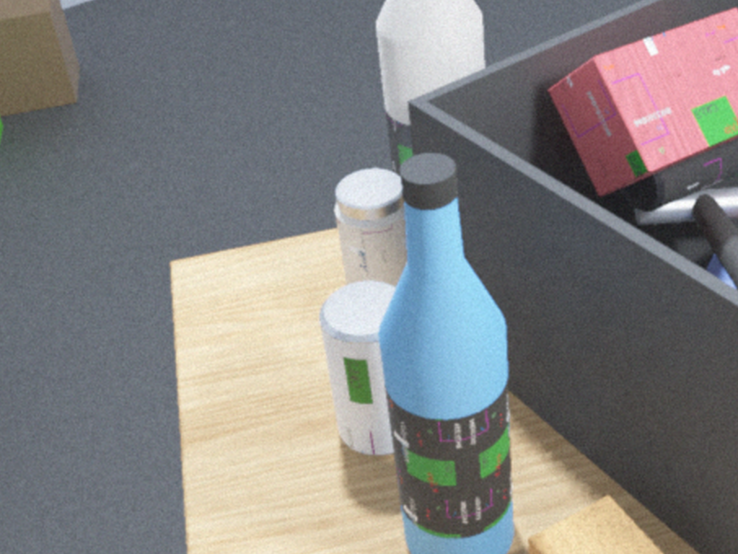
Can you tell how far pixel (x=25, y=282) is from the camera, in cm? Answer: 246.4 centimeters or so.
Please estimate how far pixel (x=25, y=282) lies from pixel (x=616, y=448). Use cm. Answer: My estimate is 198.3 centimeters.
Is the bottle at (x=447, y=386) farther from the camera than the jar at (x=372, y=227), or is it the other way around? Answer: It would be the jar.
